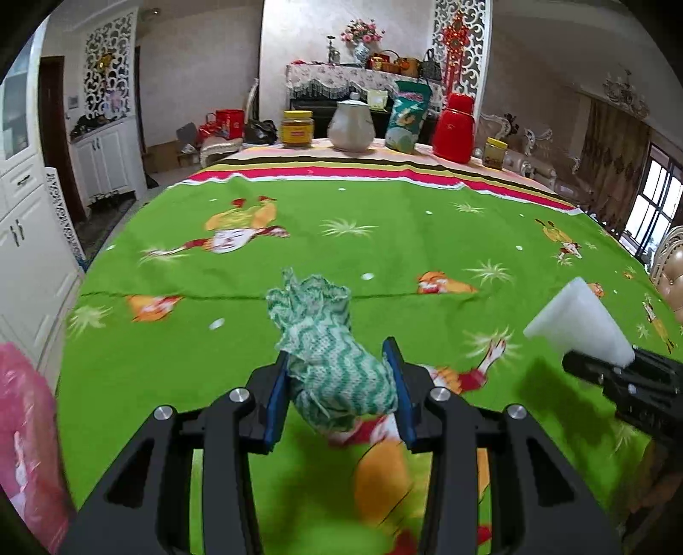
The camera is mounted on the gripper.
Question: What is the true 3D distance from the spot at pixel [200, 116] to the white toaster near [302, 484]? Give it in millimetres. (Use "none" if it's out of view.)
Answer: none

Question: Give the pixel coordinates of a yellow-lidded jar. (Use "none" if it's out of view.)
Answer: [298, 127]

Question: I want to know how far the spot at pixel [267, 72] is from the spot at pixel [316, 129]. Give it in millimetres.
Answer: It's about 877mm.

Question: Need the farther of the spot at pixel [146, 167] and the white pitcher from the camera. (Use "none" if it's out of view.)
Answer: My answer is the spot at pixel [146, 167].

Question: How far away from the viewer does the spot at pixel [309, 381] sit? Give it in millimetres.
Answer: Approximately 87mm.

